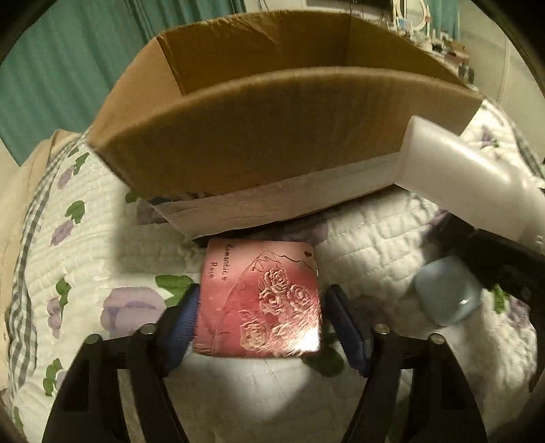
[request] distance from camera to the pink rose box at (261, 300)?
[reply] 105 mm
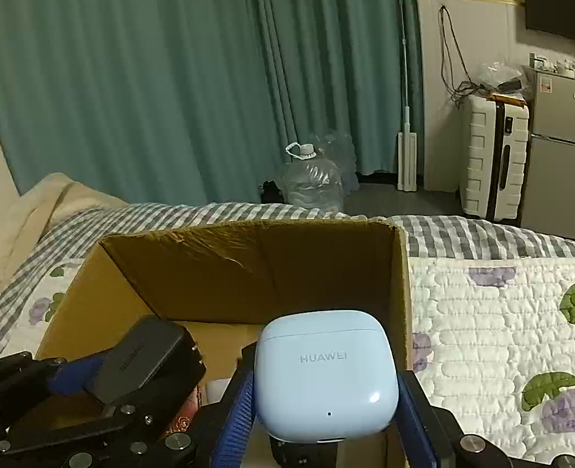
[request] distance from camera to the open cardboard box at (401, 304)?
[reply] 157 mm
